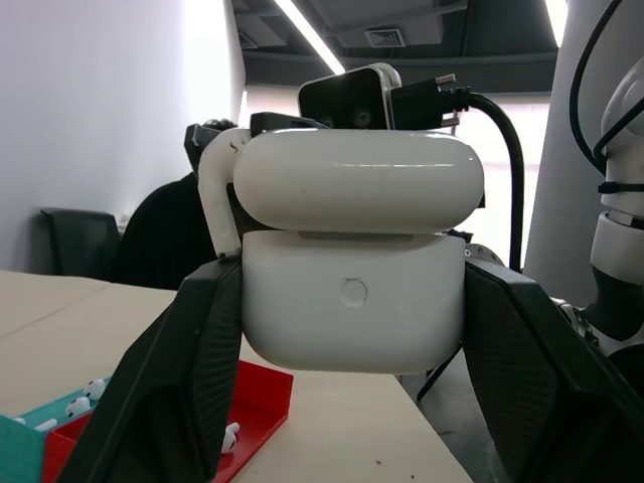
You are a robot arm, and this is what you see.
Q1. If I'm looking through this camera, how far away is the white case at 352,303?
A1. 84 millimetres

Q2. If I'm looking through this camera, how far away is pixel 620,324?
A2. 324 millimetres

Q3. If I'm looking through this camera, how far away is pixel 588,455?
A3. 60 millimetres

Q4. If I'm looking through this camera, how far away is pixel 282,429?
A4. 319 millimetres

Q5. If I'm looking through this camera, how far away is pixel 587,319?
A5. 353 millimetres

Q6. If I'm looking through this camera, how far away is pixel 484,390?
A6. 79 millimetres

